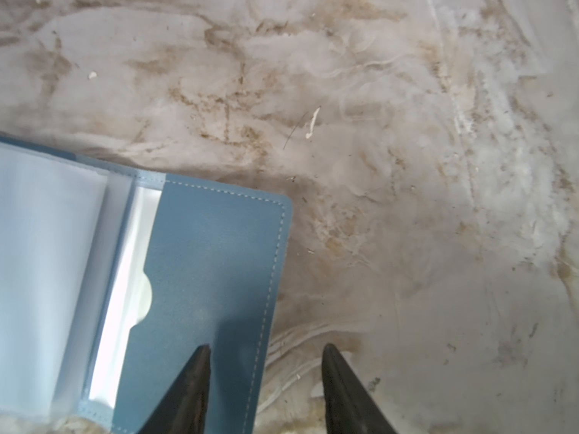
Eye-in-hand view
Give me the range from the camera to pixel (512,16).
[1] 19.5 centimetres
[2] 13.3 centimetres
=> 1
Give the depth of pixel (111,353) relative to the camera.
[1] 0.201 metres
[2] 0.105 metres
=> 2
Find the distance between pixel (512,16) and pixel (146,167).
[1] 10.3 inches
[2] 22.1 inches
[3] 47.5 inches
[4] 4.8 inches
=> 1
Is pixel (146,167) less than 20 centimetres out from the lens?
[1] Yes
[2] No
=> 1
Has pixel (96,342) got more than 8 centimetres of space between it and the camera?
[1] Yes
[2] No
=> 1
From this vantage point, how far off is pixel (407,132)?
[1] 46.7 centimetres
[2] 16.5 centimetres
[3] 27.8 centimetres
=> 2
